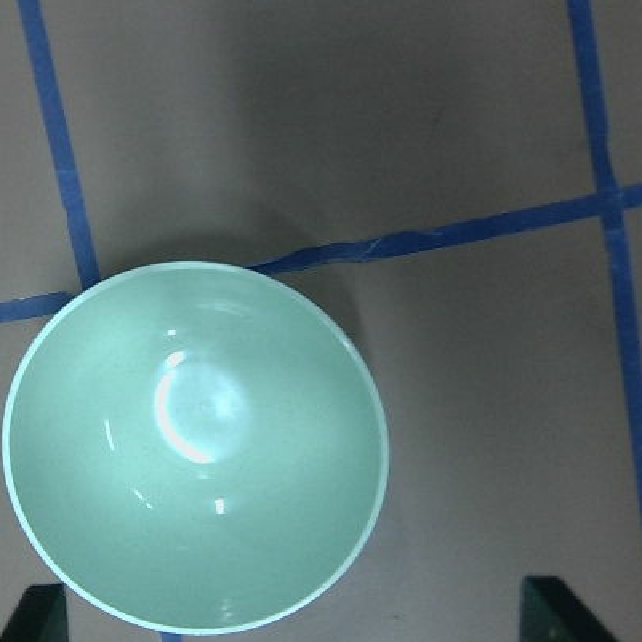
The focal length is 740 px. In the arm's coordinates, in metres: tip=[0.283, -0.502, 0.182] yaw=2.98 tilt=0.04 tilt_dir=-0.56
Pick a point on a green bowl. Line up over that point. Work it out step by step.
Green bowl: pixel (197, 431)
Where the gripper would land: (278, 428)
Offset right in the image: about -0.035 m
Offset up in the image: about -0.002 m
Image right, in the arm's axes = (cos(yaw), sin(yaw)) = (cos(2.98), sin(2.98)) = (-0.987, 0.161)
Image up, in the arm's axes = (-sin(yaw), cos(yaw)) = (-0.161, -0.987)
Move = offset right * image right + offset up * image up = -0.035 * (-0.987, 0.161) + (-0.002) * (-0.161, -0.987) = (0.035, -0.004) m
New position = tip + move = (0.283, -0.502) + (0.035, -0.004) = (0.318, -0.506) m
Length of the move = sqrt(0.035^2 + (-0.004)^2) = 0.035 m
Already lined up (within 0.02 m)? 0.035 >= 0.02, so no
